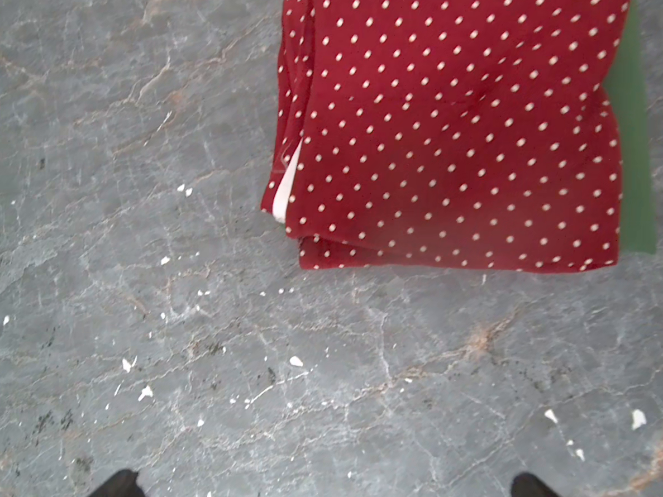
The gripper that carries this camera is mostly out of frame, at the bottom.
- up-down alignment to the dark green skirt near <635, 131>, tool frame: Up 5.7 cm.
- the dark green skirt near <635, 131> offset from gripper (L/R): Right 19.6 cm.
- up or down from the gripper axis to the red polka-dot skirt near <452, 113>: Up.
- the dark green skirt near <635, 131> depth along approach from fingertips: 19.5 cm.
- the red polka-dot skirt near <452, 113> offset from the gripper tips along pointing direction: 16.2 cm.
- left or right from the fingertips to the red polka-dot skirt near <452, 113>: Right.
